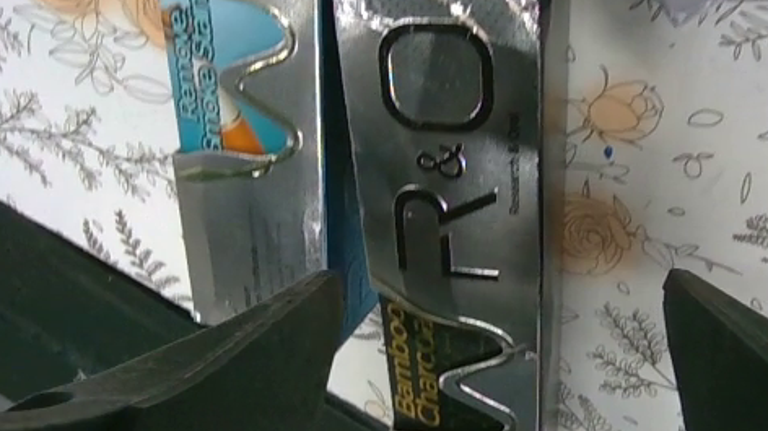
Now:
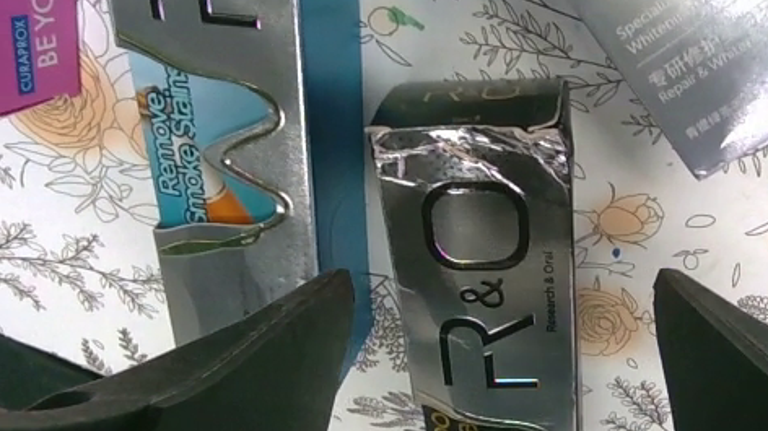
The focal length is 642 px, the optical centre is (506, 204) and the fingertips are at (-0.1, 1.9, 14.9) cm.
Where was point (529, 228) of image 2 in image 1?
[493, 83]
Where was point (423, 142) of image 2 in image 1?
out of view
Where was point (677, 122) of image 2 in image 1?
out of view
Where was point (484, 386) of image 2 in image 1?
[439, 274]
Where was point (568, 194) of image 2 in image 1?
[537, 45]
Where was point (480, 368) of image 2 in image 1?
[436, 252]
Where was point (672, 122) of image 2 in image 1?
out of view
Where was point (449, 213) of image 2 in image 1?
[408, 60]
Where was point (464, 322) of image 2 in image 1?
[421, 195]
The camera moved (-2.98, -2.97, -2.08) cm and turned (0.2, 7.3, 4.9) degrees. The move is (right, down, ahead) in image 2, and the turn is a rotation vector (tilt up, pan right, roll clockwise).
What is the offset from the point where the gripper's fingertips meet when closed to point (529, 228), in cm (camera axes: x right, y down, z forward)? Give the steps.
Same point in image 1: (493, 83)
Lens distortion: small
Without the rotation = (493, 83) rotated by (-0.2, -7.3, -4.9) degrees = (400, 89)
Shift in y = 89 - 228 = -139 px
Pixels from centre = 89 - 204 = -115 px
Depth = (focal length * move down - pixels from centre * move ahead) / shift = (642 * (-2.97) - (-115) * (-2.08)) / (-139) = (-1906.74 - 239.2) / (-139) = -2145.94 / (-139) = 15.4 cm
Right of the camera = (x - centre x) * depth / focal length = (529 - 506) * 15.4 / 642 = 0.6 cm
Down from the camera = (y - centre y) * depth / focal length = (228 - 204) * 15.4 / 642 = 0.6 cm
Offset = (right, down, depth) - fingertips = (0.6, 0.6, 15.4) - (-0.1, 1.9, 14.9) = (0.7, -1.3, 0.5) cm
Between the fingers? maybe
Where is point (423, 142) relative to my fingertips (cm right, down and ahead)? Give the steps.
Same point in image 1: out of view, so can't triangulate
Estimated depth ~ 14.6 cm
Right of the camera = (x - centre x) * depth / focal length = (423 - 506) * 14.6 / 642 = -1.9 cm
Down from the camera = (y - centre y) * depth / focal length = (142 - 204) * 14.6 / 642 = -1.4 cm
Offset = (right, down, depth) - fingertips = (-1.9, -1.4, 14.6) - (-0.1, 1.9, 14.9) = (-1.8, -3.3, -0.3) cm
Between the fingers? no
